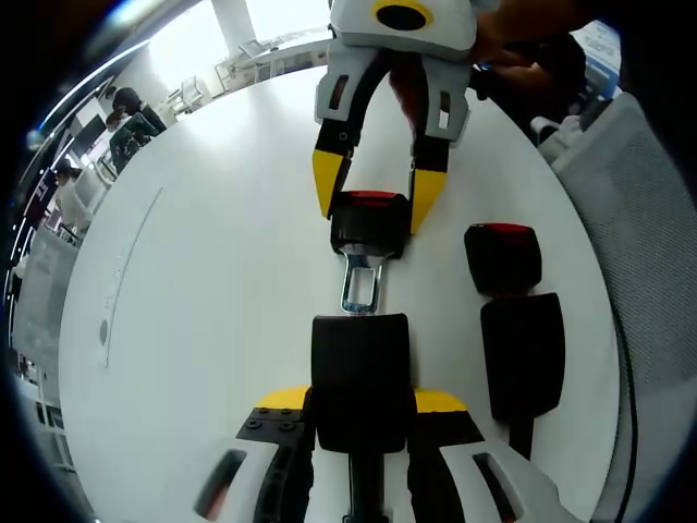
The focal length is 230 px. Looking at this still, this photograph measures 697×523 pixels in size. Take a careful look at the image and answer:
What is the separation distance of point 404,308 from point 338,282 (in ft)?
0.16

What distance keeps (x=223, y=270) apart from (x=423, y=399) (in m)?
0.17

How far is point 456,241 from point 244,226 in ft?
0.58

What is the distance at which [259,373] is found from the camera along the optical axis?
0.14 metres

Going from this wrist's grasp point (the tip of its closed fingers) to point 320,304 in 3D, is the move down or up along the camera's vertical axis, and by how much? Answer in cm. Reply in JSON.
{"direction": "up", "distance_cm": 4.1}

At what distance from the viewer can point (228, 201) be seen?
0.20 metres

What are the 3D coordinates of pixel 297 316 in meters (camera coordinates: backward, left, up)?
(-0.149, 0.041, -0.026)

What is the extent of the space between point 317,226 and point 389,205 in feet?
0.20

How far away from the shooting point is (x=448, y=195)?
177 millimetres

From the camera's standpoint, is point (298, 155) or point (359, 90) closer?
point (359, 90)

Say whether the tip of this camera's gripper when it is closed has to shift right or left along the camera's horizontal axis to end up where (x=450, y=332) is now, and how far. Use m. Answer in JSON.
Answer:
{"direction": "right", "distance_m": 0.054}

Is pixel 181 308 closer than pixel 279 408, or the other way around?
pixel 279 408

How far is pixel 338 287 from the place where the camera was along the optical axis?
0.15 meters

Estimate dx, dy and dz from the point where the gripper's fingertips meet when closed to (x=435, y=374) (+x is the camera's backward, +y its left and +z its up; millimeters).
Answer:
(-11, -42, 0)

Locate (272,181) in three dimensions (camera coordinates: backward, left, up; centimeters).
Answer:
(-20.4, 8.6, 9.6)

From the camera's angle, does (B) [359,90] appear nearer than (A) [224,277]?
Yes

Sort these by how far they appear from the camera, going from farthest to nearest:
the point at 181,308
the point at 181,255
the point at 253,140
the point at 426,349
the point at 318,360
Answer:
1. the point at 253,140
2. the point at 181,255
3. the point at 181,308
4. the point at 426,349
5. the point at 318,360

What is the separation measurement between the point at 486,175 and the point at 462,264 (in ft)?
0.35

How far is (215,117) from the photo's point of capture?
32.9cm

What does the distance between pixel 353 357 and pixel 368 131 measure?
23.6 centimetres

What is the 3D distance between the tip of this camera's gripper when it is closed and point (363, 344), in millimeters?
29

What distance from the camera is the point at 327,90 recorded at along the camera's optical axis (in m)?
0.11

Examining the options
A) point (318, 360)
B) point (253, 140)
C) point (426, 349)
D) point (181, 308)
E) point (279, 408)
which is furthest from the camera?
point (253, 140)

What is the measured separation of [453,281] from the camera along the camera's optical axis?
5.83 inches

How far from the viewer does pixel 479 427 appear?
4.26 inches

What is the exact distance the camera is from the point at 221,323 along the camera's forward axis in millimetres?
151

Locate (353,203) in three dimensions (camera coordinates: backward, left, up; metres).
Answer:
(-0.145, 0.004, 0.049)
